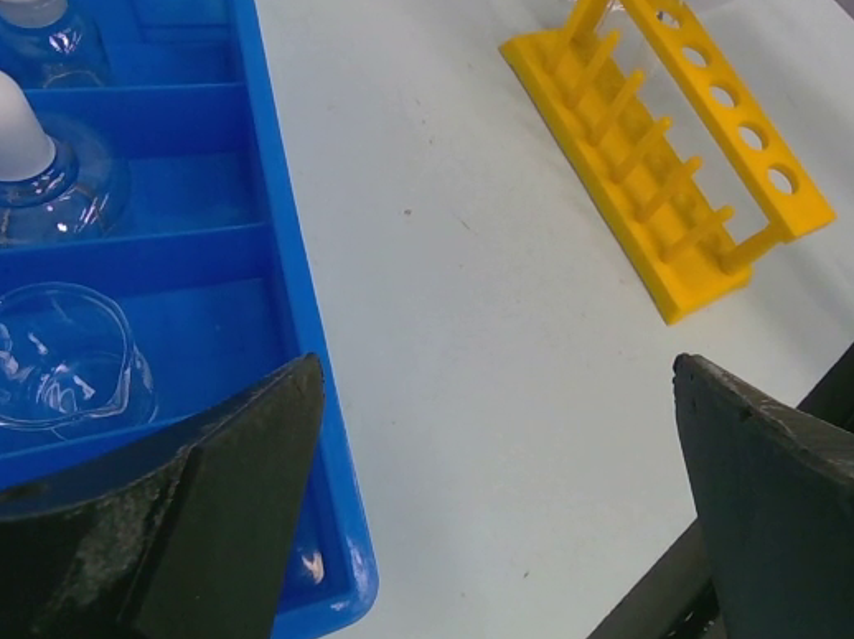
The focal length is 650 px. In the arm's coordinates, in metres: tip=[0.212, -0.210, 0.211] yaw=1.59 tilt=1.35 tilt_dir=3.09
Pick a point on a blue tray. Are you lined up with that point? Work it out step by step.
Blue tray: pixel (210, 279)
Where the gripper would land if lowered vertically: (383, 500)
Error right in the picture ≈ -0.097 m
Error up in the picture ≈ 0.101 m
Picture right, in the arm's axes = (cos(yaw), sin(yaw)) = (cos(1.59), sin(1.59)) = (-0.019, 1.000)
Picture up, in the arm's axes = (-sin(yaw), cos(yaw)) = (-1.000, -0.019)
Move = error right × picture right + error up × picture up = -0.097 × (-0.019, 1.000) + 0.101 × (-1.000, -0.019) = (-0.099, -0.099) m
Target = tip + move = (0.212, -0.210) + (-0.099, -0.099) = (0.113, -0.309) m
Length of the move = √((-0.099)² + (-0.099)²) = 0.140 m
Lined up (within 0.02 m)? 0.140 ≥ 0.02, so no
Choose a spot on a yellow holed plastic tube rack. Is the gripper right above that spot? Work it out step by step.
Yellow holed plastic tube rack: pixel (680, 246)
Where the gripper would land if lowered vertically: (383, 500)
Error right in the picture ≈ 0.171 m
Error up in the picture ≈ 0.160 m
Picture right, in the arm's axes = (cos(yaw), sin(yaw)) = (cos(1.59), sin(1.59)) = (-0.019, 1.000)
Picture up, in the arm's axes = (-sin(yaw), cos(yaw)) = (-1.000, -0.019)
Move = error right × picture right + error up × picture up = 0.171 × (-0.019, 1.000) + 0.160 × (-1.000, -0.019) = (-0.163, 0.168) m
Target = tip + move = (0.212, -0.210) + (-0.163, 0.168) = (0.049, -0.042) m
Length of the move = √((-0.163)² + 0.168²) = 0.234 m
Lined up (within 0.02 m)? 0.234 ≥ 0.02, so no
